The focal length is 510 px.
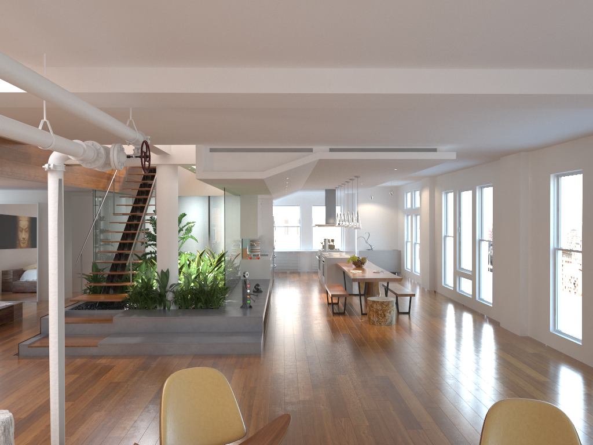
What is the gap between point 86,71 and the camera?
139 inches

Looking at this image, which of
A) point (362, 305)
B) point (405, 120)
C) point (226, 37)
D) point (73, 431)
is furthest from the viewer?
point (362, 305)

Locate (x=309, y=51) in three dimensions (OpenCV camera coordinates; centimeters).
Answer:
(8, -107, 320)

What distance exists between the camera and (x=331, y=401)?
491cm

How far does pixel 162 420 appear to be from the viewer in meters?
3.19

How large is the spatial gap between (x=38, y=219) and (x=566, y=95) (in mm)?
10322

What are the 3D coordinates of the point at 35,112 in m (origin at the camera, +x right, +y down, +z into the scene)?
(-2.34, -0.98, 4.60)

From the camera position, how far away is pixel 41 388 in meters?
5.31

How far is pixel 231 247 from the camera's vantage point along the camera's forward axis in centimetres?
973

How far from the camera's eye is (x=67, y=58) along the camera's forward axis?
333 centimetres

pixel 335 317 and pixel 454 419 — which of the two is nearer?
pixel 454 419

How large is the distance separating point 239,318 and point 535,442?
492 centimetres

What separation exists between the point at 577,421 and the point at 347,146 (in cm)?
404

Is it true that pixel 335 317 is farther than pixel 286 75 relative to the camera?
Yes

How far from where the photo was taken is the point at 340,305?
10227 millimetres

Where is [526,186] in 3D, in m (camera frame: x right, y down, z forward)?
(3.39, -0.53, 7.56)

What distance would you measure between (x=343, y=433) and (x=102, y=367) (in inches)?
128

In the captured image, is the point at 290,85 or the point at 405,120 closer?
the point at 290,85

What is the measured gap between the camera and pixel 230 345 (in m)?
6.62

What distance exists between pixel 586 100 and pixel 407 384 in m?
3.21

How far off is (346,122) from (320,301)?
6.25 metres

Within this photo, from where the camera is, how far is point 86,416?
4.56 meters

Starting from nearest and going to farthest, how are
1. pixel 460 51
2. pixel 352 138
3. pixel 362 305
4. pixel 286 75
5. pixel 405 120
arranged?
pixel 460 51, pixel 286 75, pixel 405 120, pixel 352 138, pixel 362 305
